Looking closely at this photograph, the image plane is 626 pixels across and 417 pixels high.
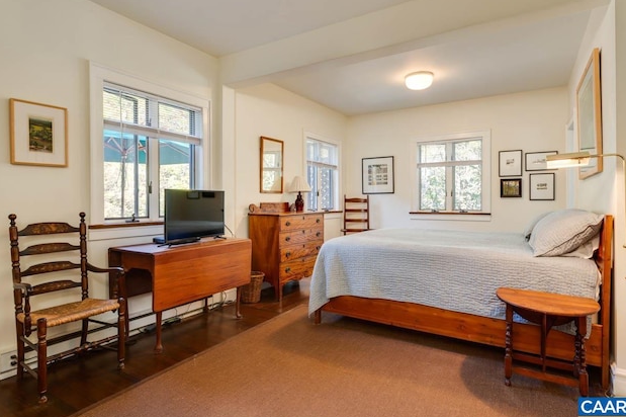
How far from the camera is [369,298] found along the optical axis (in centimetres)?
284

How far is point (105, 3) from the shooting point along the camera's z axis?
105 inches

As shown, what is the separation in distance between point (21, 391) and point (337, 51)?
3258 millimetres

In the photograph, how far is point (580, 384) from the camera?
1893 mm

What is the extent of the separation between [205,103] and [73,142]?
1387 mm

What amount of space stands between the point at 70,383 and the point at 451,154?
5.27m

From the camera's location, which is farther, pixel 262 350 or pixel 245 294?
pixel 245 294

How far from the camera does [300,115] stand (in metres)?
5.04

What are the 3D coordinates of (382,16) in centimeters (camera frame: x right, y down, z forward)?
(56, -153, 275)

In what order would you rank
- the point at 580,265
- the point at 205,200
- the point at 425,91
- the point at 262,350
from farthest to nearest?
the point at 425,91
the point at 205,200
the point at 262,350
the point at 580,265

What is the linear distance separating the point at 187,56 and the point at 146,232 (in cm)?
178

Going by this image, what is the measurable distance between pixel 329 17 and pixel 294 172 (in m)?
2.34

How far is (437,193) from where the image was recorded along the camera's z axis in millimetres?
5510

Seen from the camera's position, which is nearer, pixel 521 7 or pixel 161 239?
pixel 521 7

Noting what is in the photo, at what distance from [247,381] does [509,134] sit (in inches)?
186

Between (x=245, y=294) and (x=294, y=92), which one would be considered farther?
(x=294, y=92)

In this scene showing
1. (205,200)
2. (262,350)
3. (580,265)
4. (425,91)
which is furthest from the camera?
(425,91)

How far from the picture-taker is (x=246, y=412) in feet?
5.96

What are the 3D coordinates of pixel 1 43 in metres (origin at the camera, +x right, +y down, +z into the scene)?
(-2.00, -1.06, 2.21)

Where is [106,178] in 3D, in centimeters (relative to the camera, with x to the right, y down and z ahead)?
(-171, -25, 285)

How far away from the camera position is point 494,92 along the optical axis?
4.80m

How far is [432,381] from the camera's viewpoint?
6.97ft

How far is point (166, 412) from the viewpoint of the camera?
5.98ft
